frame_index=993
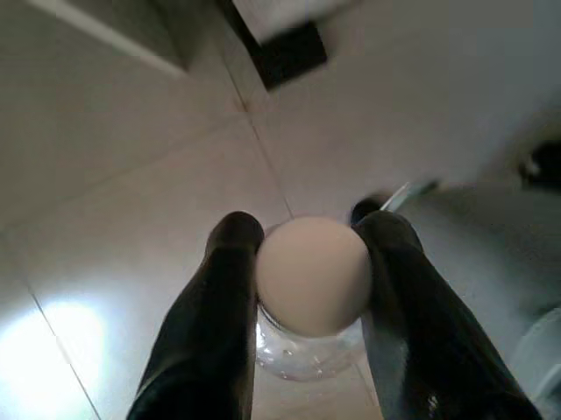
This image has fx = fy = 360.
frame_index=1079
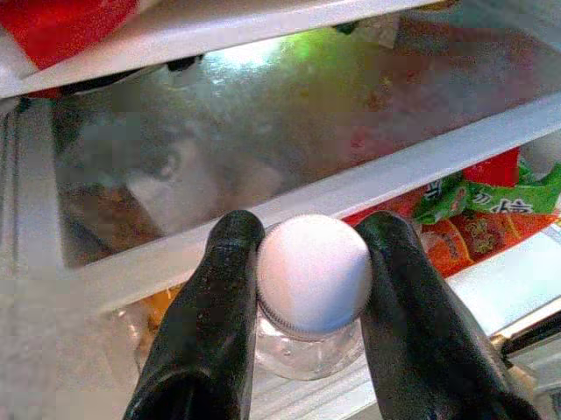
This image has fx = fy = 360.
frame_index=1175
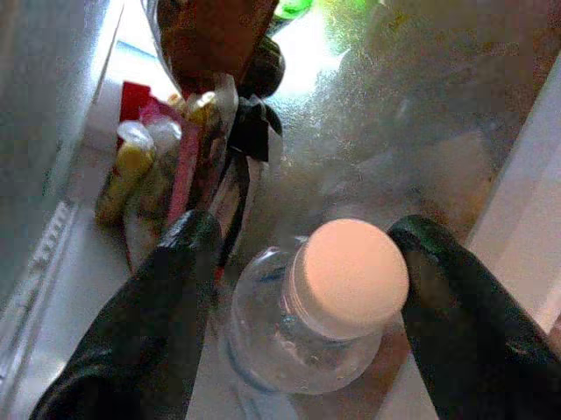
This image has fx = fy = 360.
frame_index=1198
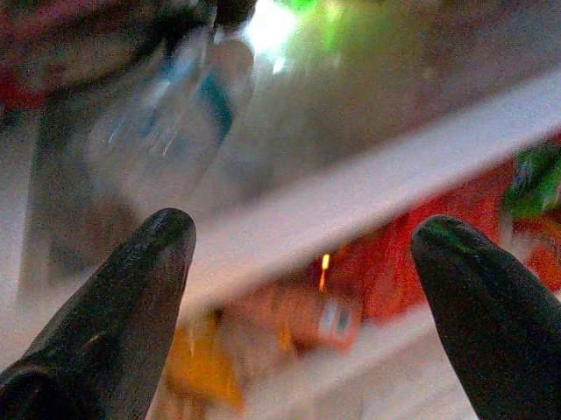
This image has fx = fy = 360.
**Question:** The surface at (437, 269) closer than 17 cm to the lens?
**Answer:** Yes

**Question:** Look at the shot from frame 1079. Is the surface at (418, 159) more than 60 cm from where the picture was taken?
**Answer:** No

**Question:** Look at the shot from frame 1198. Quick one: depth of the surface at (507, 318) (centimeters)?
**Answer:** 6.5 cm

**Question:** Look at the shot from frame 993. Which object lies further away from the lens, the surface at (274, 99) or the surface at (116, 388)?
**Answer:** The surface at (116, 388)

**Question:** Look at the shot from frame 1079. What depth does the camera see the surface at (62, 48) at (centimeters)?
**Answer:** 8.4 cm

